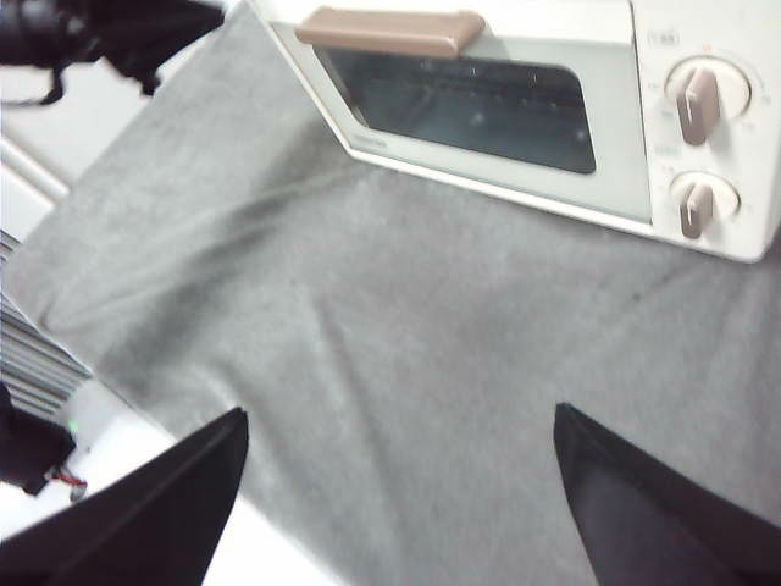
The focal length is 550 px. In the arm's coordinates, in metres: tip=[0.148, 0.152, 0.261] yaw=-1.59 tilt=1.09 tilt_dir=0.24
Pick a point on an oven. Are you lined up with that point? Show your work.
Oven: pixel (618, 145)
Spot straight below the gripper: below the image
Error right in the image ≈ 0.075 m
Error up in the image ≈ 0.210 m
Image right, in the arm's axes = (cos(yaw), sin(yaw)) = (cos(-1.59), sin(-1.59)) = (-0.019, -1.000)
Image up, in the arm's axes = (-sin(yaw), cos(yaw)) = (1.000, -0.019)
Move = error right * image right + error up * image up = 0.075 * (-0.019, -1.000) + 0.210 * (1.000, -0.019) = (0.209, -0.079) m
Target = tip + move = (0.148, 0.152) + (0.209, -0.079) = (0.357, 0.073) m
Length of the move = sqrt(0.209^2 + (-0.079)^2) = 0.223 m
Lined up (within 0.02 m)? 0.223 >= 0.02, so no
